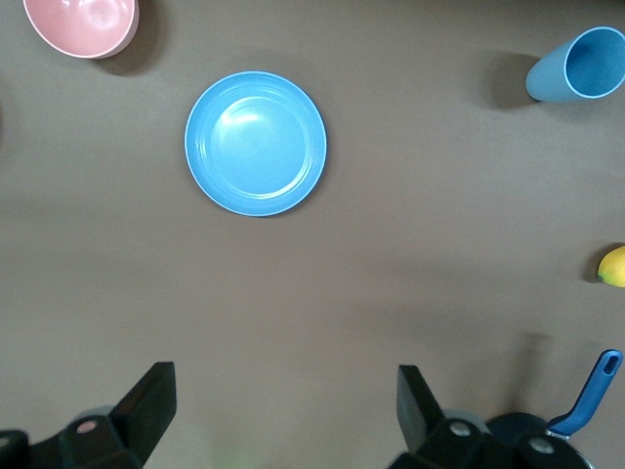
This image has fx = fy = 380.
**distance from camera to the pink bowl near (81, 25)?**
0.505 metres

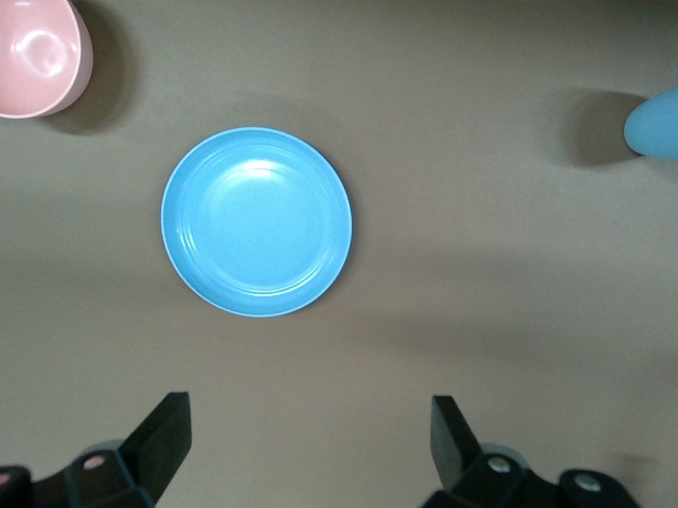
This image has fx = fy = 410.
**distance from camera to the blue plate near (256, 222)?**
0.445 metres

